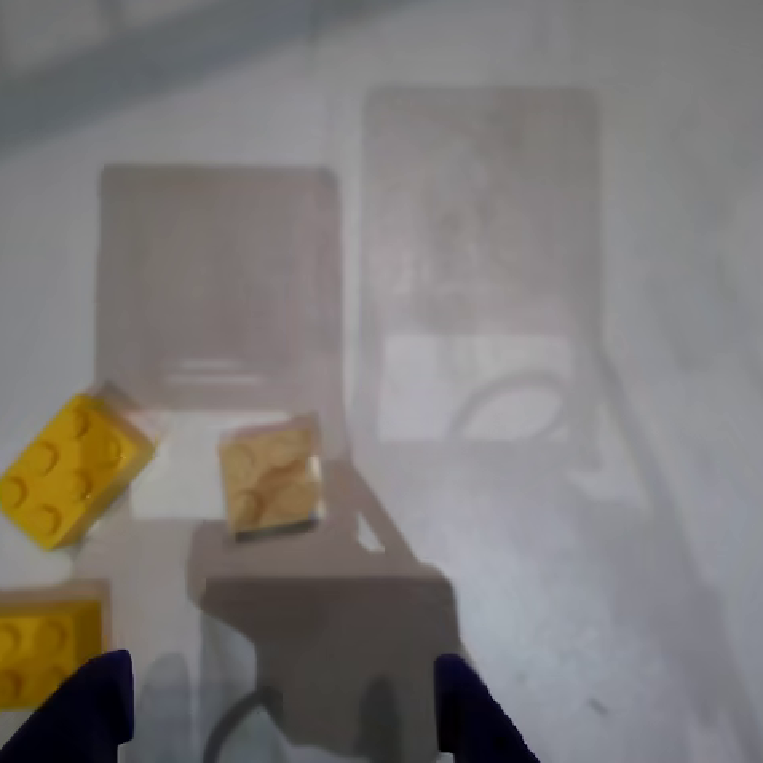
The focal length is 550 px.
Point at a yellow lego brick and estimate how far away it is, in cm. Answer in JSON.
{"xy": [75, 468], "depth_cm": 10.5}
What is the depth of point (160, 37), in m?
0.121
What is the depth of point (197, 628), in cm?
10.9
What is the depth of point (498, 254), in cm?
11.8
